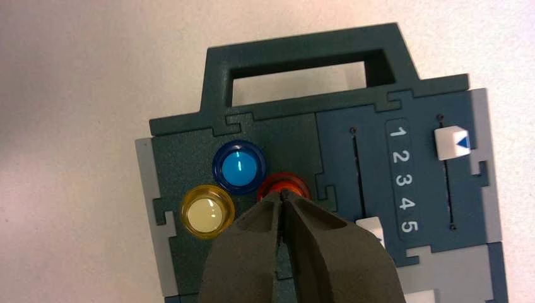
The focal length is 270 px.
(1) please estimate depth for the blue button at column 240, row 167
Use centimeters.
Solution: 15.6 cm
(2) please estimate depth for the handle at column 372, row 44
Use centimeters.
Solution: 16.4 cm
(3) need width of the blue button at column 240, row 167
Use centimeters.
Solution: 2.0 cm
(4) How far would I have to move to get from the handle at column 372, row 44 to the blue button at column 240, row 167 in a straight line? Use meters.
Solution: 0.110 m
